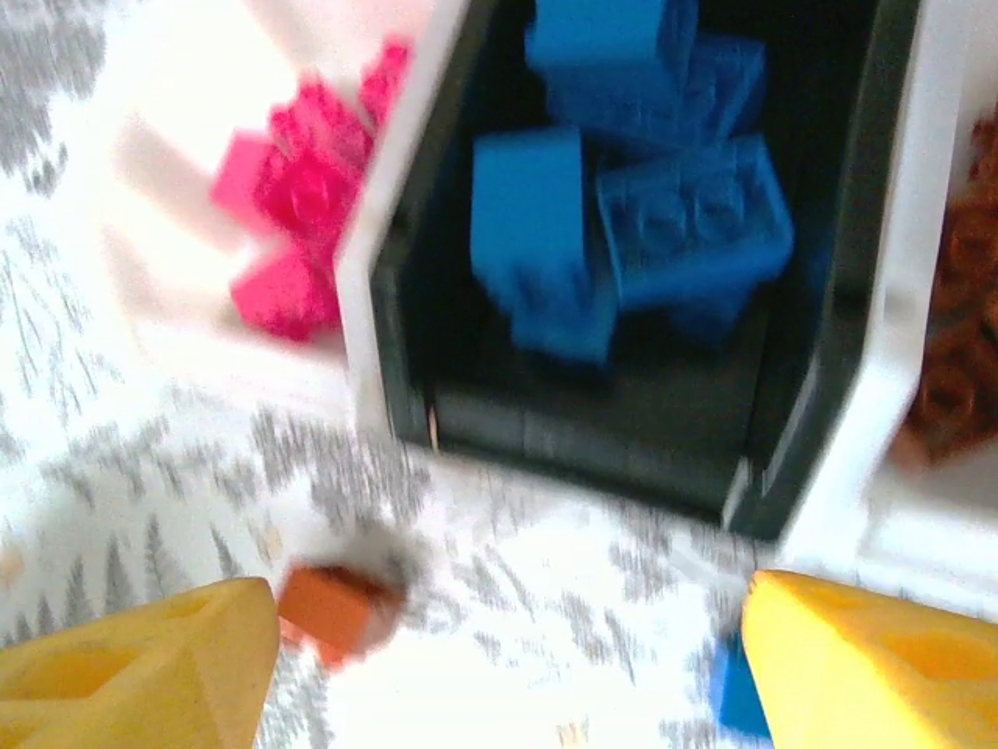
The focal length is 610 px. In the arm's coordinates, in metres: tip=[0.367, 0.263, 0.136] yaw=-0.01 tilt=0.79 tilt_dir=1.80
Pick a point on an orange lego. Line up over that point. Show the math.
Orange lego: at (334, 609)
Where the gripper would land: (591, 588)
Offset right in the image ≈ -0.077 m
Offset up in the image ≈ -0.004 m
Image right, in the arm's axes = (cos(yaw), sin(yaw)) = (cos(-0.01), sin(-0.01)) = (1.000, -0.010)
Image up, in the arm's axes = (-sin(yaw), cos(yaw)) = (0.010, 1.000)
Move = offset right × image right + offset up × image up = -0.077 × (1.000, -0.010) + (-0.004) × (0.010, 1.000) = (-0.077, -0.003) m
Target = tip + move = (0.367, 0.263) + (-0.077, -0.003) = (0.290, 0.260) m
Length of the move = √((-0.077)² + (-0.003)²) = 0.077 m
Lined up before moving (within 0.02 m)? 0.077 ≥ 0.02, so no
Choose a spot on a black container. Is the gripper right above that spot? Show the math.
Black container: at (764, 397)
Where the gripper would land: (591, 588)
Offset right in the image ≈ 0.056 m
Offset up in the image ≈ 0.053 m
Image right, in the arm's axes = (cos(yaw), sin(yaw)) = (cos(-0.01), sin(-0.01)) = (1.000, -0.010)
Image up, in the arm's axes = (-sin(yaw), cos(yaw)) = (0.010, 1.000)
Move = offset right × image right + offset up × image up = 0.056 × (1.000, -0.010) + 0.053 × (0.010, 1.000) = (0.057, 0.052) m
Target = tip + move = (0.367, 0.263) + (0.057, 0.052) = (0.424, 0.315) m
Length of the move = √(0.057² + 0.052²) = 0.077 m
Lined up (within 0.02 m)? 0.077 ≥ 0.02, so no
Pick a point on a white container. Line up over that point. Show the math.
White container: at (198, 74)
Where the gripper would land: (591, 588)
Offset right in the image ≈ -0.129 m
Offset up in the image ≈ 0.187 m
Image right, in the arm's axes = (cos(yaw), sin(yaw)) = (cos(-0.01), sin(-0.01)) = (1.000, -0.010)
Image up, in the arm's axes = (-sin(yaw), cos(yaw)) = (0.010, 1.000)
Move = offset right × image right + offset up × image up = -0.129 × (1.000, -0.010) + 0.187 × (0.010, 1.000) = (-0.127, 0.188) m
Target = tip + move = (0.367, 0.263) + (-0.127, 0.188) = (0.240, 0.451) m
Length of the move = √((-0.127)² + 0.188²) = 0.227 m
Lined up before moving (within 0.02 m)? 0.227 ≥ 0.02, so no
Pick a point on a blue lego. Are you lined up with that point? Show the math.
Blue lego: at (697, 227)
Where the gripper would land: (591, 588)
Offset right in the image ≈ 0.043 m
Offset up in the image ≈ 0.098 m
Image right, in the arm's axes = (cos(yaw), sin(yaw)) = (cos(-0.01), sin(-0.01)) = (1.000, -0.010)
Image up, in the arm's axes = (-sin(yaw), cos(yaw)) = (0.010, 1.000)
Move = offset right × image right + offset up × image up = 0.043 × (1.000, -0.010) + 0.098 × (0.010, 1.000) = (0.044, 0.098) m
Target = tip + move = (0.367, 0.263) + (0.044, 0.098) = (0.411, 0.361) m
Length of the move = √(0.044² + 0.098²) = 0.107 m
Lined up (within 0.02 m)? 0.107 ≥ 0.02, so no
